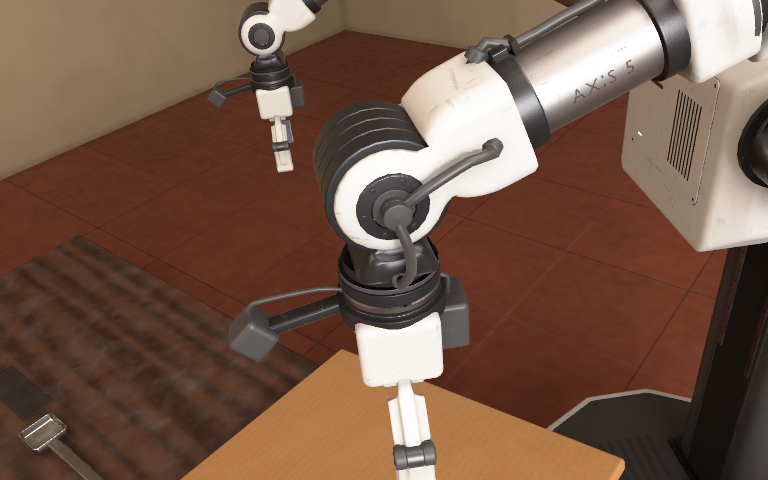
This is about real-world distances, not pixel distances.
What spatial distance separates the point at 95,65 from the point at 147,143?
0.513m

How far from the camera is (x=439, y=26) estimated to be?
458.8 centimetres

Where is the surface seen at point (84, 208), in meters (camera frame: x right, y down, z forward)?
(-1.402, -0.147, 3.136)

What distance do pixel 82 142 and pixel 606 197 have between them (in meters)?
2.811

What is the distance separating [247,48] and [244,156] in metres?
2.498

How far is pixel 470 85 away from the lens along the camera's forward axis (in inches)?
13.45

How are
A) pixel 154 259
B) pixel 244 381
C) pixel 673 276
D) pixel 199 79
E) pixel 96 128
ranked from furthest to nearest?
pixel 199 79 → pixel 96 128 → pixel 154 259 → pixel 673 276 → pixel 244 381

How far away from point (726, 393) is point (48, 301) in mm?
1274

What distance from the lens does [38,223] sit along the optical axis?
10.023 feet

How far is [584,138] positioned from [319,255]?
1.509 meters

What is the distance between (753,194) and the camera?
2.618 feet

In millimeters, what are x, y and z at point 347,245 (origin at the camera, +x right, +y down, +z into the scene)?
(-23, 3, 417)

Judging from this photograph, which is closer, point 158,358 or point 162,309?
point 158,358

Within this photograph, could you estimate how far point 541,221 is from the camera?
107.16 inches

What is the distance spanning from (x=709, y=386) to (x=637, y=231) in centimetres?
140.0

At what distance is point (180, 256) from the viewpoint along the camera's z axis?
273.1 centimetres

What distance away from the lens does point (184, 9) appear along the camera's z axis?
13.162ft

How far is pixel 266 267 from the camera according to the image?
8.583 feet

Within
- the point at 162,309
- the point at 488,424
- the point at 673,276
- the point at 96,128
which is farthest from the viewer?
the point at 96,128

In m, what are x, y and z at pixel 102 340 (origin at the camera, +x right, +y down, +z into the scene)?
(-0.486, 0.174, 1.157)

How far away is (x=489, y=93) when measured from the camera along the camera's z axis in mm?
335

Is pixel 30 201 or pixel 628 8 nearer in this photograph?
pixel 628 8

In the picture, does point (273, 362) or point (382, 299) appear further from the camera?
point (273, 362)
